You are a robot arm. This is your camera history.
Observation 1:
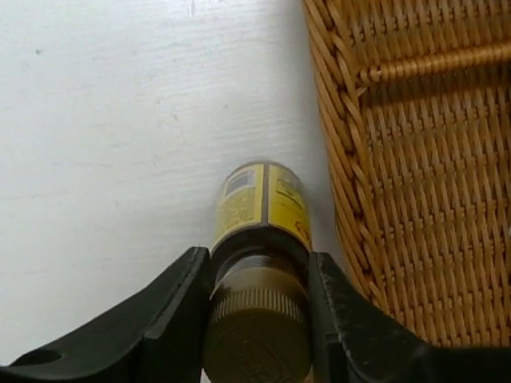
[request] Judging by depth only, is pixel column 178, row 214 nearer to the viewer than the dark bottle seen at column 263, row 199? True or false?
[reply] false
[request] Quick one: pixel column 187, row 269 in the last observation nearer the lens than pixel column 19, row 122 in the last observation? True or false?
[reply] true
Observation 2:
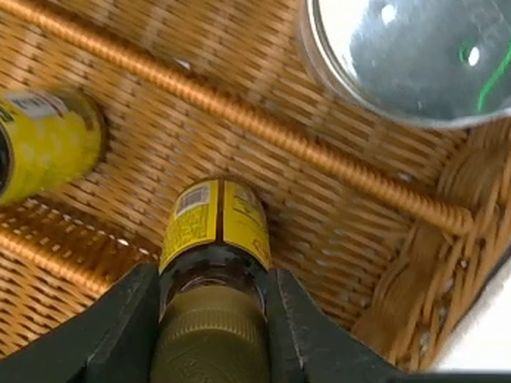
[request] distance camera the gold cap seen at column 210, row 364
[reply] around 11.7 cm
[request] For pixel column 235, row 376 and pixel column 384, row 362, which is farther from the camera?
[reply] pixel column 235, row 376
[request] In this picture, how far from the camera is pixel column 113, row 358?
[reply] around 9.4 cm
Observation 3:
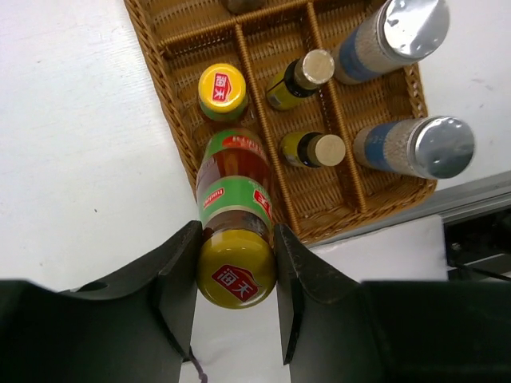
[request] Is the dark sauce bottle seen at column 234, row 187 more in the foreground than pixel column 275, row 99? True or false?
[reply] true
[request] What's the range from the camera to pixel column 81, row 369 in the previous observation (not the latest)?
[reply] around 8.1 cm
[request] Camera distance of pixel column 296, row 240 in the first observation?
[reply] around 16.2 cm
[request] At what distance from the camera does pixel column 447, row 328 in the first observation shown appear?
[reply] around 29.6 cm
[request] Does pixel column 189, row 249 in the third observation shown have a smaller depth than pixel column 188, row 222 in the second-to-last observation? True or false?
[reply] true
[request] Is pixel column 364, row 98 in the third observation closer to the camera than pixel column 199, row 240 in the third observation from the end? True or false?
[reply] false
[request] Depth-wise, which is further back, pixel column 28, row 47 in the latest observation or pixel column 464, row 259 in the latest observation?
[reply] pixel column 464, row 259 in the latest observation
